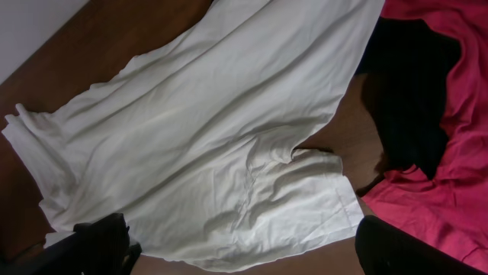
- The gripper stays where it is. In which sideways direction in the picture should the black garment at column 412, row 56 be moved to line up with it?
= left
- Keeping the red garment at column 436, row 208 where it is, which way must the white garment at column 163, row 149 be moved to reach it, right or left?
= right
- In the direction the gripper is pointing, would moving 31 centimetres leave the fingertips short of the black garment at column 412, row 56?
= No.
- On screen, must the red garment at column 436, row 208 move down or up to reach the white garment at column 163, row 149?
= up
